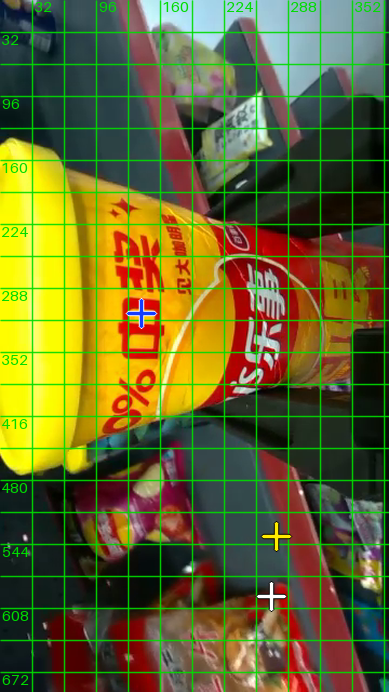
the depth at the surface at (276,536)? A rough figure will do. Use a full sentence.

Relative to the camera, the surface at (276,536) sits at a depth of 18 inches.

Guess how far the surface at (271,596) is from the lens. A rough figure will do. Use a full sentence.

Judging by eye, the surface at (271,596) is 18 inches from the camera.

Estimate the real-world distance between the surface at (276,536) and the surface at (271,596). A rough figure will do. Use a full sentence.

Between the surface at (276,536) and the surface at (271,596), the distance is 3 inches.

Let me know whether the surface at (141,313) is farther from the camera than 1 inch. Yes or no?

Yes

